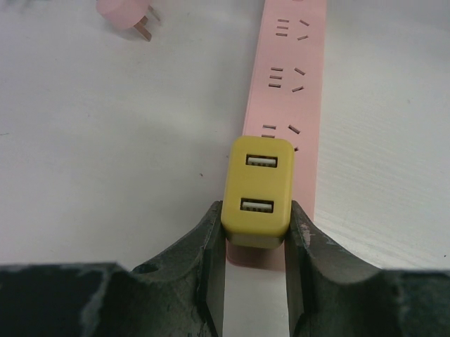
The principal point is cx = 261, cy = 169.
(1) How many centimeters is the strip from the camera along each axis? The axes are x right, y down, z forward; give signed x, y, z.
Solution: (2.1, -5.7, 18.8)
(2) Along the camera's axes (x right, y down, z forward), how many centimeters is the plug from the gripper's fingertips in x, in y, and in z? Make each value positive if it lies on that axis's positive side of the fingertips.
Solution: (0.0, -1.1, -3.5)
